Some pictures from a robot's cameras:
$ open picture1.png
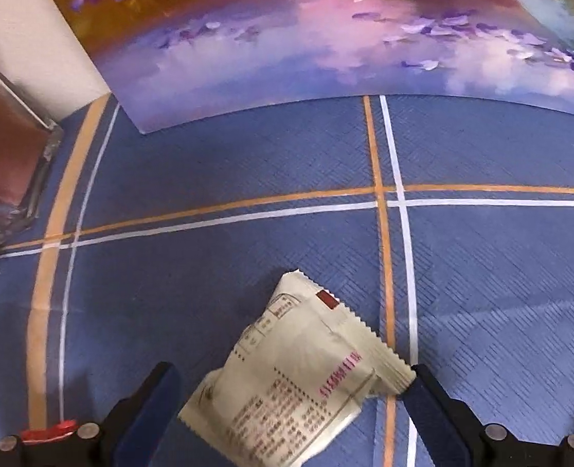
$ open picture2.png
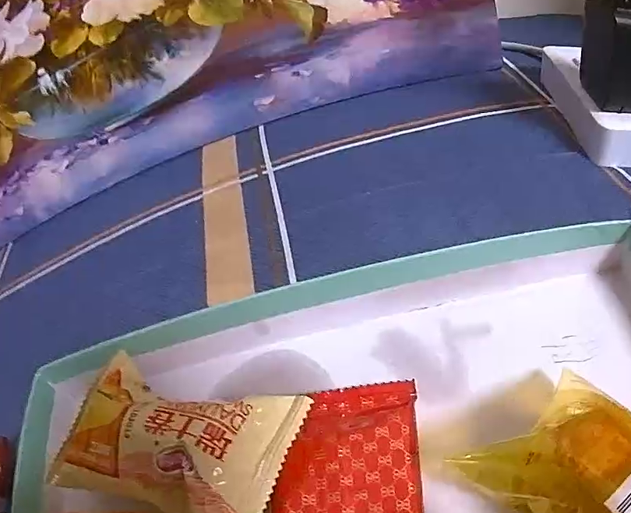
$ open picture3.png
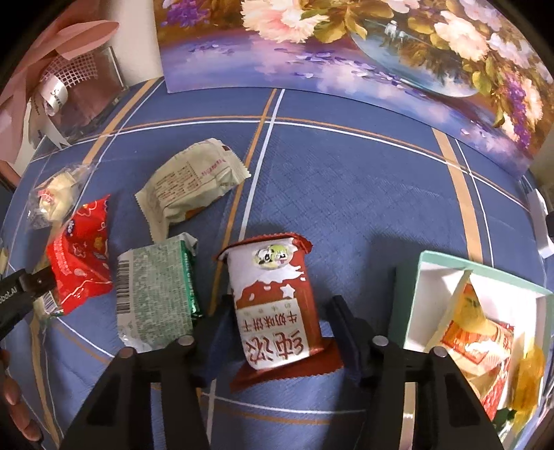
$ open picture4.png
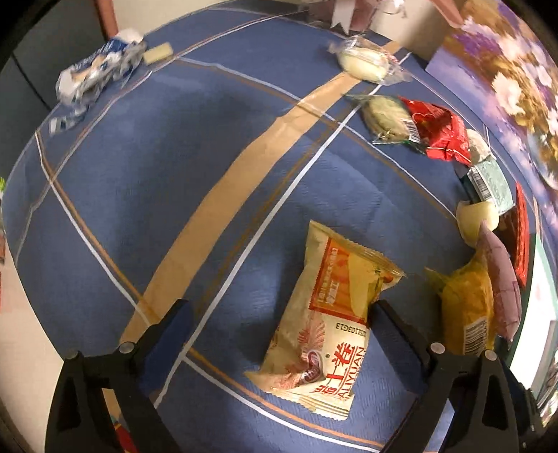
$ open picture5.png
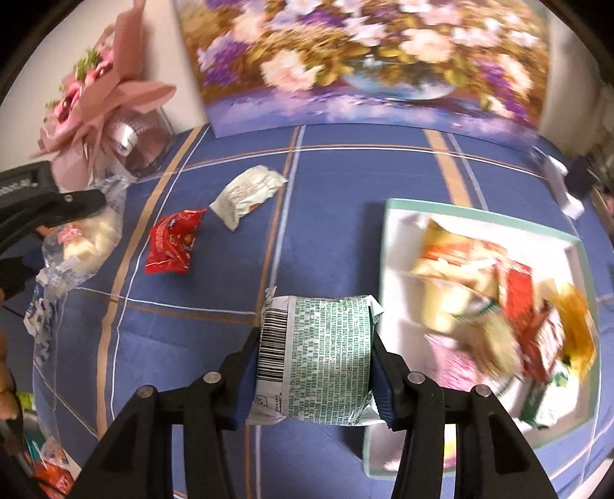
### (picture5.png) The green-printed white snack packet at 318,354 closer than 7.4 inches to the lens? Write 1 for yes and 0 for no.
1

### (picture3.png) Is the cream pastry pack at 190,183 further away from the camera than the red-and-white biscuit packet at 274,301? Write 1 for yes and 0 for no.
1

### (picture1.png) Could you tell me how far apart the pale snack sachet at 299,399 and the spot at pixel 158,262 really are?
4.1 inches

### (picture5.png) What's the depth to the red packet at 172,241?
8.2 inches

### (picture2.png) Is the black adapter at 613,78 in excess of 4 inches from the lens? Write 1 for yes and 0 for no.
1

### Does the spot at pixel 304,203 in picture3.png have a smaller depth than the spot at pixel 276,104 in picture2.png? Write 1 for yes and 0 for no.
1

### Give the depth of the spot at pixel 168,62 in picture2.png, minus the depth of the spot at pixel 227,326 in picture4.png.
8.0 inches

